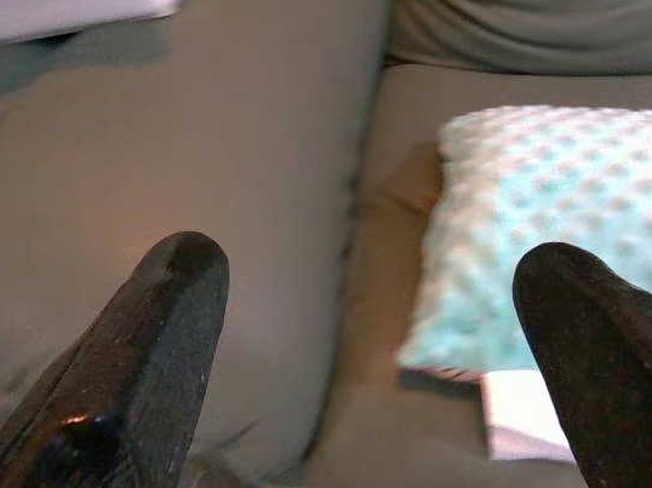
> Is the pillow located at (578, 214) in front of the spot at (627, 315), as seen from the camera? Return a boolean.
False
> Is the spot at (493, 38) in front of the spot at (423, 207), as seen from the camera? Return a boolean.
False
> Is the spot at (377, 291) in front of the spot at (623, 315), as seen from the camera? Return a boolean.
False
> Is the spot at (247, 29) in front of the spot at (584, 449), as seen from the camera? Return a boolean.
False
